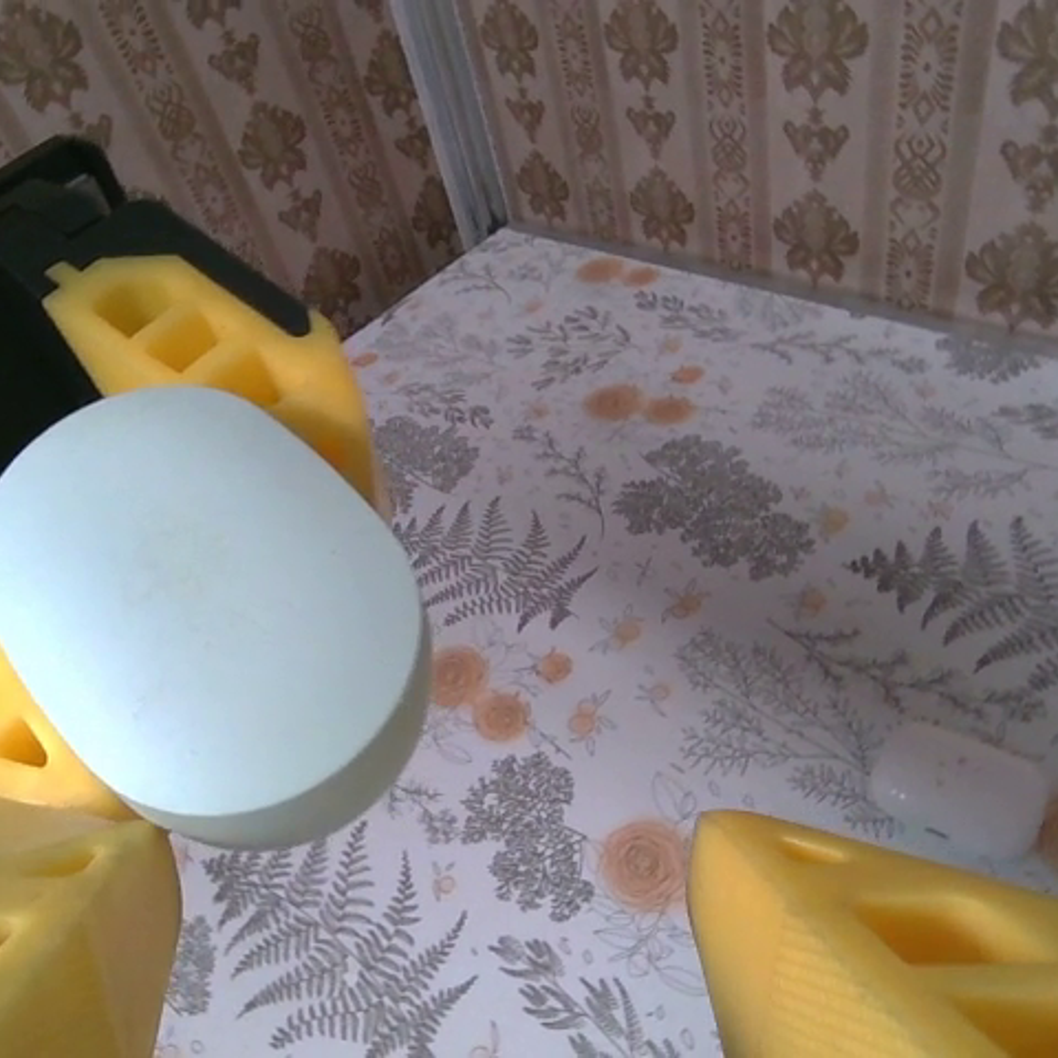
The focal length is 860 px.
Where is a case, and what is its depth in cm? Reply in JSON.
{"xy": [188, 607], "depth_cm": 8.8}
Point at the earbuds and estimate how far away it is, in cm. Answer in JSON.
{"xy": [959, 785], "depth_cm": 33.8}
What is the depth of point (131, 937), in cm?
8.0
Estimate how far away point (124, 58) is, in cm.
64.4
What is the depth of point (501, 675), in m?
0.470
